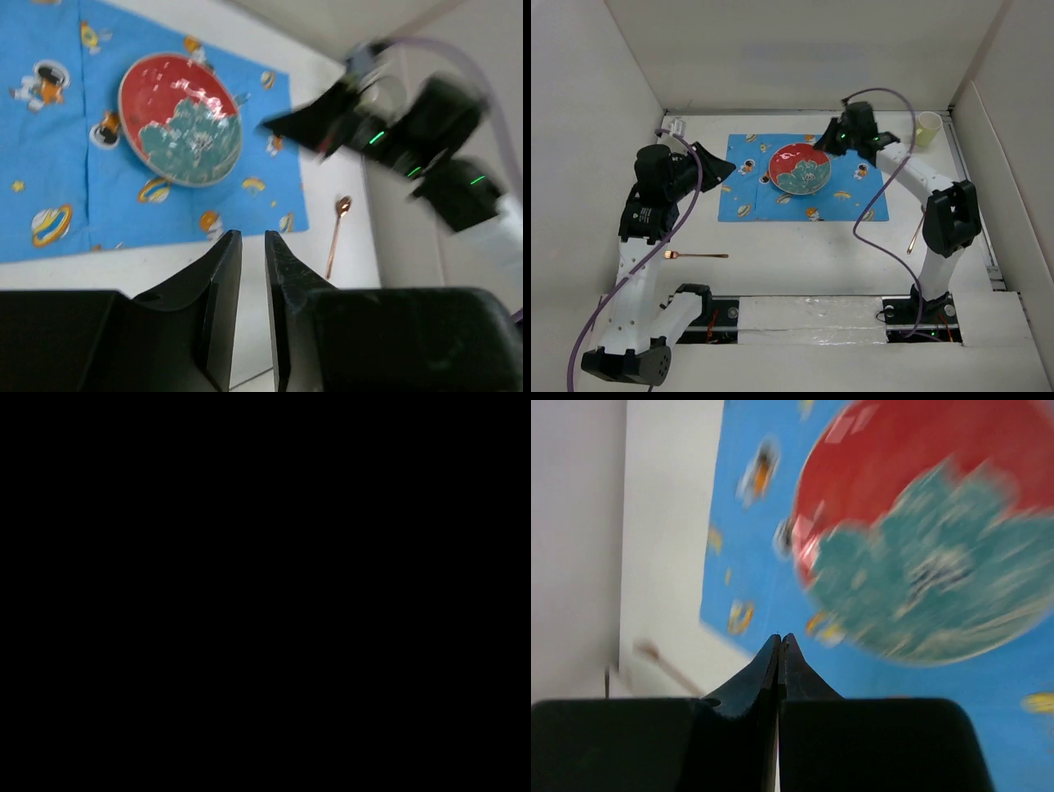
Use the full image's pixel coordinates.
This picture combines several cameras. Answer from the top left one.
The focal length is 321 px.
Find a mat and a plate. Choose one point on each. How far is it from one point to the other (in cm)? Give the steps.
Mat: at (274, 206), depth ≈ 63.2 cm
Plate: at (181, 120), depth ≈ 51.2 cm
Difference across the image ≈ 20.7 cm
Depth difference = 63.2 - 51.2 = 12.0 cm
Straight-line distance = √(difference across the image² + depth difference²) = √(20.7² + 12.0²) = 23.9 cm
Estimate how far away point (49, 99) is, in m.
0.393
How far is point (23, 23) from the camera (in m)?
0.389
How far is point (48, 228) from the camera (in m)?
0.369
